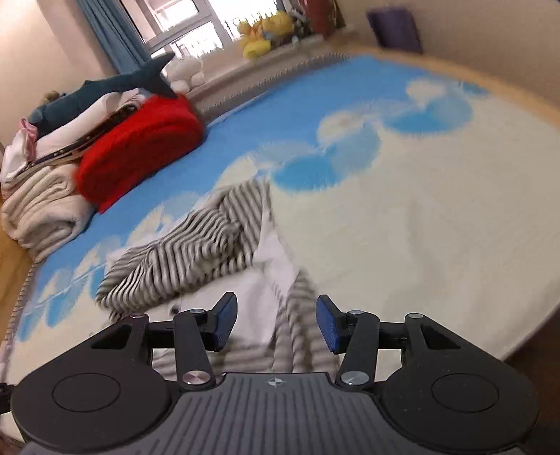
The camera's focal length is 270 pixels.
> what depth is the surface at [183, 228] at
A: 113 cm
B: 53 cm
C: 240 cm
B
> Of the surface at [216, 112] and the surface at [151, 303], which has the smaller depth?
A: the surface at [216, 112]
B: the surface at [151, 303]
B
> How far does the surface at [442, 306] lie from the point of view of this shot?
A: 96 cm
B: 50 cm
C: 14 cm
D: 26 cm
D
> Range to the surface at [269, 356]?
A: 31 cm
B: 16 cm
A
> Judging from the image, how far is the surface at [216, 112] from the surface at [269, 356]?
A: 64 cm
B: 127 cm
B
> What's the z-distance of the surface at [107, 80] from the camera?
A: 160 cm
B: 91 cm
B
